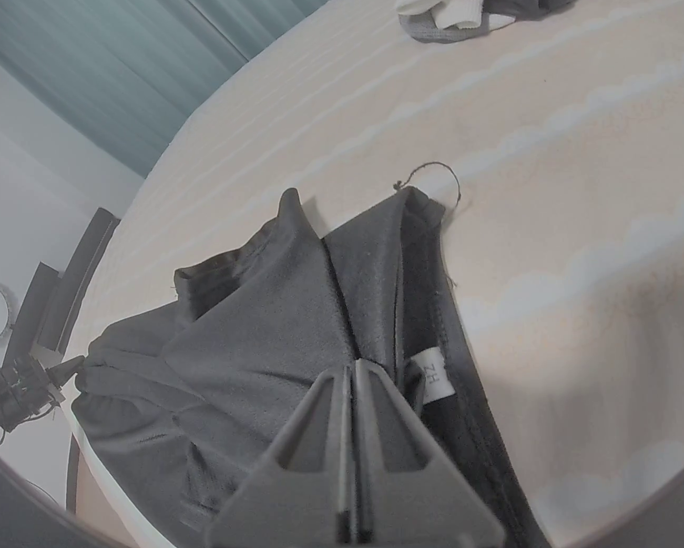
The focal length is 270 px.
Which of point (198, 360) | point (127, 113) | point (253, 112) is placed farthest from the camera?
point (127, 113)

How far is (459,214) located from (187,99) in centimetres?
198.3

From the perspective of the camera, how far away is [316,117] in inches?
10.07

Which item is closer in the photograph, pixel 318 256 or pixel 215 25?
pixel 318 256

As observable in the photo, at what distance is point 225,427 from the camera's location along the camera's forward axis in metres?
0.138

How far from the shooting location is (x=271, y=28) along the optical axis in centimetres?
101.6

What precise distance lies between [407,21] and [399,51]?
3.3cm

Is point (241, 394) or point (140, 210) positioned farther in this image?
point (140, 210)

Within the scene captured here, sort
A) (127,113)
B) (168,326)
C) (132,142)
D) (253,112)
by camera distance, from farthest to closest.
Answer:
(132,142) → (127,113) → (253,112) → (168,326)

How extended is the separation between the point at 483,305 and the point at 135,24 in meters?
2.007

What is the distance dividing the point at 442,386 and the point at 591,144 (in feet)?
0.430

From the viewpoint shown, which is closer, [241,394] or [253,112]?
[241,394]

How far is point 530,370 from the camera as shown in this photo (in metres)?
0.086

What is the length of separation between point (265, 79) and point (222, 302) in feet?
1.844

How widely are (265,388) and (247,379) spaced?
0.014 m

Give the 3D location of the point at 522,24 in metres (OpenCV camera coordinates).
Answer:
(0.154, -0.199, 0.140)

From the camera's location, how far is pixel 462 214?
125mm

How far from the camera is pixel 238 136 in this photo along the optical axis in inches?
15.52

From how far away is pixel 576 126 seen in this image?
99mm

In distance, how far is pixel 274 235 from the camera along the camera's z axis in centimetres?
17.9

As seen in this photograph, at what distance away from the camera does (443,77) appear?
0.169 metres

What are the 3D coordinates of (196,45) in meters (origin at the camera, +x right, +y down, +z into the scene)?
(-0.830, -1.229, 1.069)

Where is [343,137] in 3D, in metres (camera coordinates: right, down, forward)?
(0.001, -0.115, 0.211)
